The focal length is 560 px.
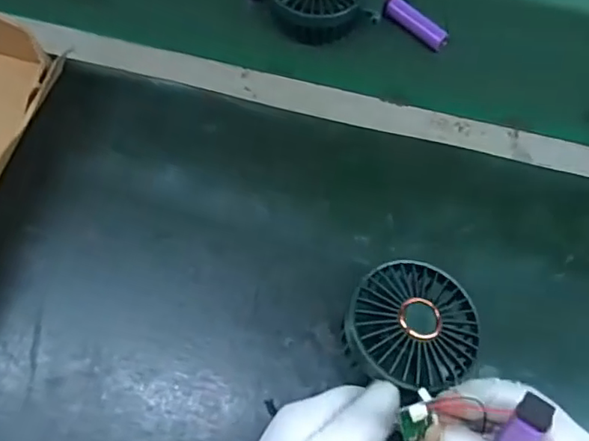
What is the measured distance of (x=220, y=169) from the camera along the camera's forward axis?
44.7 centimetres

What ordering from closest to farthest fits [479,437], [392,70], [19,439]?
[479,437] < [19,439] < [392,70]

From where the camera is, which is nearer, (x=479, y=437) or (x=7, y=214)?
(x=479, y=437)

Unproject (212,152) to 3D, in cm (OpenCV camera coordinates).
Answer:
(-6.4, -5.4, 45.3)

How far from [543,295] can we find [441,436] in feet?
0.538

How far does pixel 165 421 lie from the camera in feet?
1.238

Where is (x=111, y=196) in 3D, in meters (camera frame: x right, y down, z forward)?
(-0.138, -0.019, 0.439)

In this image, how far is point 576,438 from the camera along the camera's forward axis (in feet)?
0.924

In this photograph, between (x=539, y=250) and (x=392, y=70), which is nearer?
(x=539, y=250)

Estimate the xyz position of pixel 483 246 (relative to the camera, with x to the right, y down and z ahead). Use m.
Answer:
(0.146, 0.020, 0.426)

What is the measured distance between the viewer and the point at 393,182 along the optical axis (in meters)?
0.440

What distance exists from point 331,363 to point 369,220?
4.40 inches

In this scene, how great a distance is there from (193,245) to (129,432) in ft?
0.434

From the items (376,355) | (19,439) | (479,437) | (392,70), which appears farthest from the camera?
(392,70)

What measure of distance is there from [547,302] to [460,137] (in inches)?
5.89

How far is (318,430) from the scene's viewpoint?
30.9cm

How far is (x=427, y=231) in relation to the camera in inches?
16.93

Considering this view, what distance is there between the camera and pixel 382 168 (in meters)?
0.443

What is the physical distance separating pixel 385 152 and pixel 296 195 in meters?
0.080

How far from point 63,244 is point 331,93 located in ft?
0.809

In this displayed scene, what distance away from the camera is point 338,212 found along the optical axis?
432 millimetres

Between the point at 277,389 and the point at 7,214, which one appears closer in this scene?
the point at 277,389

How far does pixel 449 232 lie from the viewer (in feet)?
1.409
